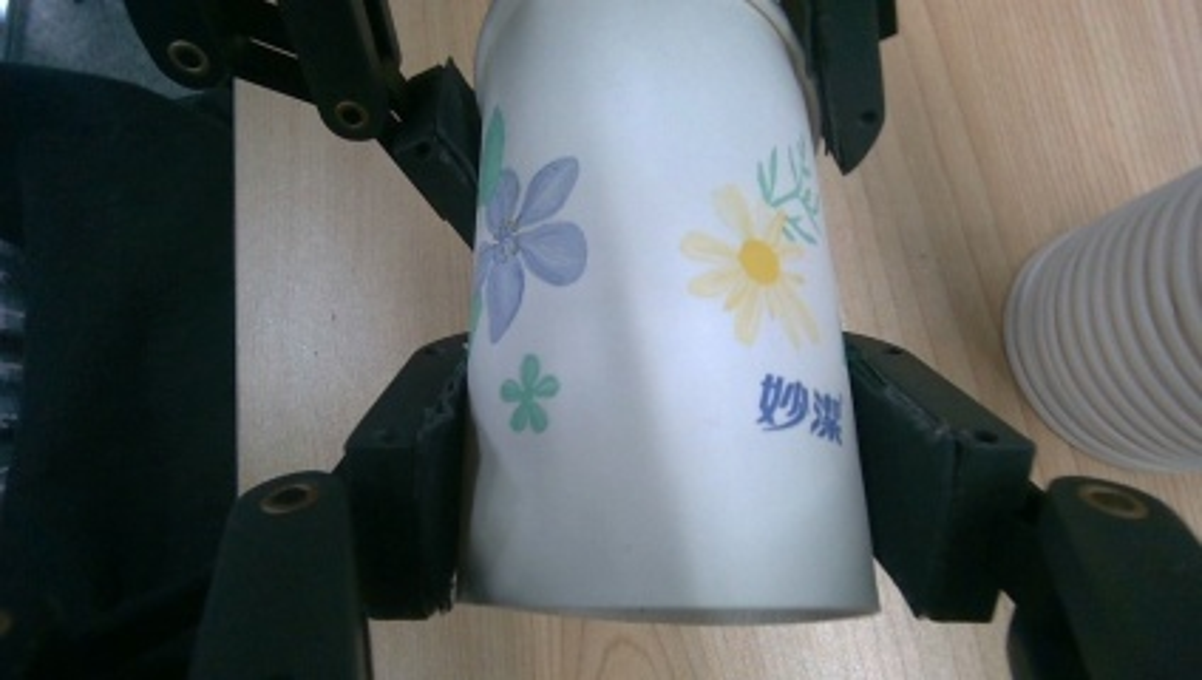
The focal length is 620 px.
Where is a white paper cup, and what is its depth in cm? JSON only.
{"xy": [670, 488], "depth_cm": 6.2}
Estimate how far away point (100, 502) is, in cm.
19.9
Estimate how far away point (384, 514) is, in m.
0.07
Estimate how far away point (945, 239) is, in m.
0.19
